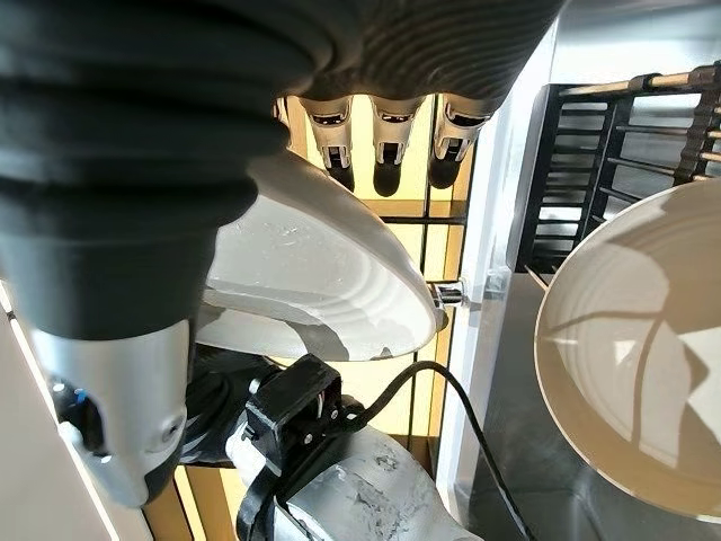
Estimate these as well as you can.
Is point 507,178 nearer the camera than point 231,185, or is it the reverse?
Answer:
Point 231,185.
Work out how far point 519,212 is from the camera's viewpoint. (in cm)
Answer:
Approx. 45.5 cm.
Verify: point 346,231 has smaller depth from the camera than point 150,386. True or false?
Answer:
False.
Estimate the real-world distance between point 346,231 and point 616,426. (in cm)
Answer:
Approx. 29.2 cm.
am i right that point 72,23 is further from camera than point 616,426
True or false?
Answer:
False.
So how far is point 150,386 from point 72,23? (in cm)
Answer:
Approx. 6.2 cm.
